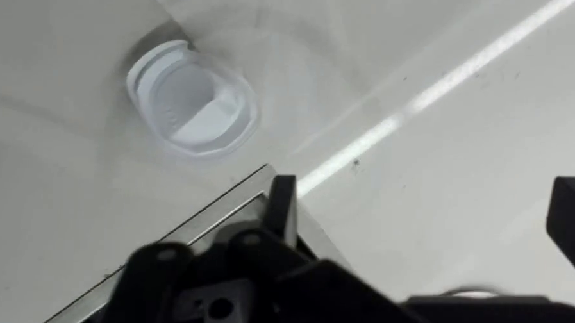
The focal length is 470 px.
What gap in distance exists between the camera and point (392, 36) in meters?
0.350

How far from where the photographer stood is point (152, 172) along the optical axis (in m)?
0.363

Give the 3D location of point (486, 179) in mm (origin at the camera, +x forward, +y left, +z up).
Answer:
(409, -179, -16)

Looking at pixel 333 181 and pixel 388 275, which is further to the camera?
pixel 388 275

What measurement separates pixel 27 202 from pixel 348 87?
0.250m

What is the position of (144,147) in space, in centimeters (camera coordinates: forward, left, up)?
(35.6, 10.3, 1.1)

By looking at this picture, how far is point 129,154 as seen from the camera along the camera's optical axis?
0.356 metres

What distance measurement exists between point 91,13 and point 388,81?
0.214 meters

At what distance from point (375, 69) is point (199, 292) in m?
0.279

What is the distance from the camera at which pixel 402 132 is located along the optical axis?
380 millimetres

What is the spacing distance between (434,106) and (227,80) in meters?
0.171

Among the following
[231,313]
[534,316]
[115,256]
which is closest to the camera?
[534,316]

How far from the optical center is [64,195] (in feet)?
1.194

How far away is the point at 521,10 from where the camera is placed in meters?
0.357

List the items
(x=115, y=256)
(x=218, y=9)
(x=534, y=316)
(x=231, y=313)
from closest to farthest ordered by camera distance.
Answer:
(x=534, y=316), (x=231, y=313), (x=218, y=9), (x=115, y=256)

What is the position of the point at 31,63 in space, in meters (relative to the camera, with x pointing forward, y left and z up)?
(0.326, 0.168, 0.065)

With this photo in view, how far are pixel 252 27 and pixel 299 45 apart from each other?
1.41 inches

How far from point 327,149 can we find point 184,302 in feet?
0.919

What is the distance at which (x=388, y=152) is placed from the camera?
0.385 meters

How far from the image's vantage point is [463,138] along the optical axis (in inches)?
15.35

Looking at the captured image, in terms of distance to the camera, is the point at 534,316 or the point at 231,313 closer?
the point at 534,316

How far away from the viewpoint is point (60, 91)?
0.334 meters

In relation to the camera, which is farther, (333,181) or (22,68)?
(333,181)
